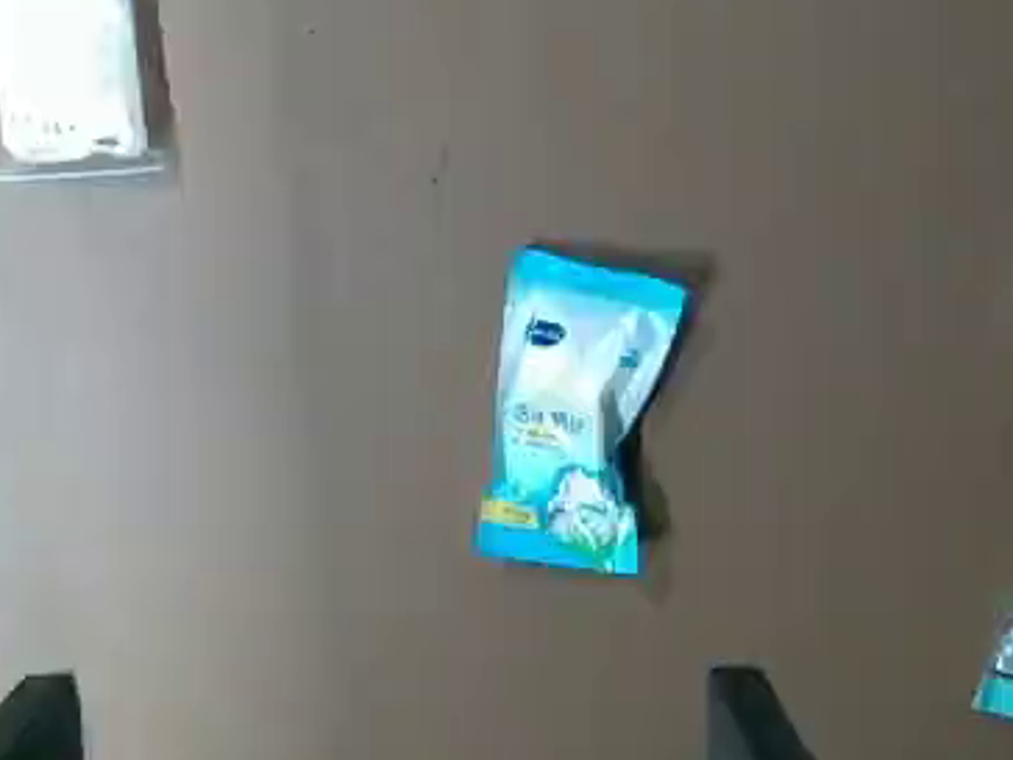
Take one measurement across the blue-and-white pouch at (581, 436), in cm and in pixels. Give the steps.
Real span ≈ 17.6 cm
Edge pixels: (567, 566), (603, 254)
Apparent span = √((603 − 567)² + (566 − 254)²) = 314 px
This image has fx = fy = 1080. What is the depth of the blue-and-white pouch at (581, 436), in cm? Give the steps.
Depth = focal length × real span / apparent span = 1080 × 17.6 / 314 = 60.5 cm
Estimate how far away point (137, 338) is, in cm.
60.4
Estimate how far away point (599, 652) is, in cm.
62.8
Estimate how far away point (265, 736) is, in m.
0.643
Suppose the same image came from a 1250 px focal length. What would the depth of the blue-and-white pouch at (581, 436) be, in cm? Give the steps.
Depth = focal length × real span / apparent span = 1250 × 17.6 / 314 = 70.1 cm
